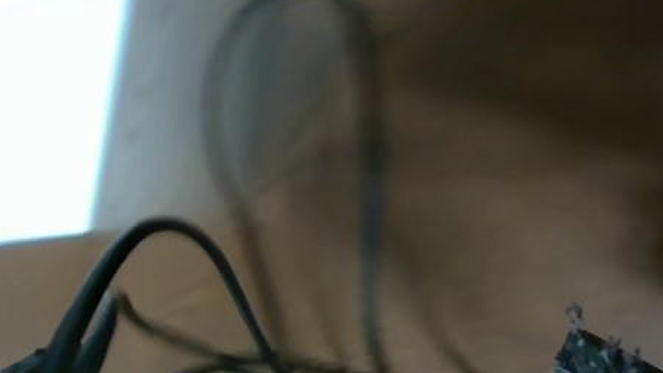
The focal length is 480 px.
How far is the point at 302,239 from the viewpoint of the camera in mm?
251

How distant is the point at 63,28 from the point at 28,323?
2.024 ft

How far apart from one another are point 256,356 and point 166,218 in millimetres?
206

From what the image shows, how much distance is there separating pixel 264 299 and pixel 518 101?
0.203 m

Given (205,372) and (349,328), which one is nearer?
(349,328)

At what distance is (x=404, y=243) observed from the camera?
187 millimetres

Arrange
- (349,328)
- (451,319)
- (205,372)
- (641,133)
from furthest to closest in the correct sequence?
(205,372)
(349,328)
(451,319)
(641,133)

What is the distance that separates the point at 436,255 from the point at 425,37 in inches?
3.07

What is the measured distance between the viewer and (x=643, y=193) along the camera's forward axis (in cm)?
11.7

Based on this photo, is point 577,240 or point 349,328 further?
point 349,328

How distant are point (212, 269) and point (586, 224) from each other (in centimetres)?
28.9

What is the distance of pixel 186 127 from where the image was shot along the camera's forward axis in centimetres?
39.1

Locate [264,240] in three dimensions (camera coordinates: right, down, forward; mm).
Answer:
(-41, 33, 287)

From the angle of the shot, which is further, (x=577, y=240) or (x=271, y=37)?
(x=271, y=37)

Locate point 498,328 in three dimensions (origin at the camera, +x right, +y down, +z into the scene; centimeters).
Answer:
(5.4, 4.6, 15.3)

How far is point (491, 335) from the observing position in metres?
0.156

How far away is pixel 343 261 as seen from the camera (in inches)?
8.73

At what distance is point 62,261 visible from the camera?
3.102 feet

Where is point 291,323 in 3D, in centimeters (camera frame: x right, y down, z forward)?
(-2.3, 7.8, 26.7)

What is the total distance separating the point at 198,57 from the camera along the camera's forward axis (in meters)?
0.356

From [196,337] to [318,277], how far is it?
0.732 feet

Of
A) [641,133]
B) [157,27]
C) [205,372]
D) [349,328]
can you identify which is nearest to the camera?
[641,133]

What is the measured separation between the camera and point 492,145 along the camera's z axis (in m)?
0.152
